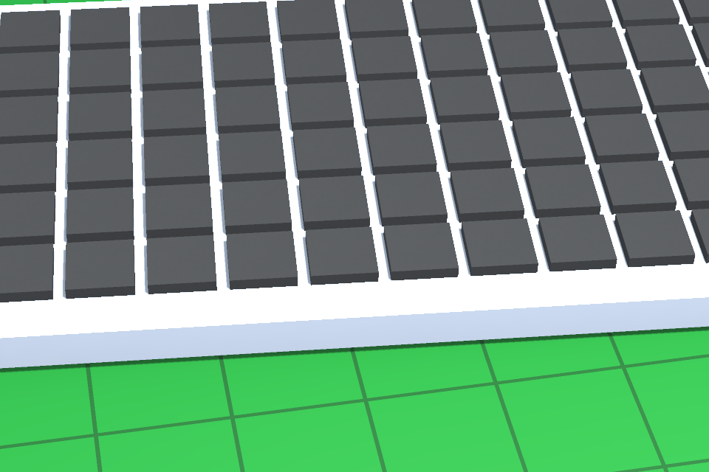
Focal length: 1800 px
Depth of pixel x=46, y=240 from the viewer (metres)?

I'd estimate 0.431 m.

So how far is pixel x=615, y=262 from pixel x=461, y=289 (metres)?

Best guess: 0.038 m.

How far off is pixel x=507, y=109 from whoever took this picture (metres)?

0.473 m.

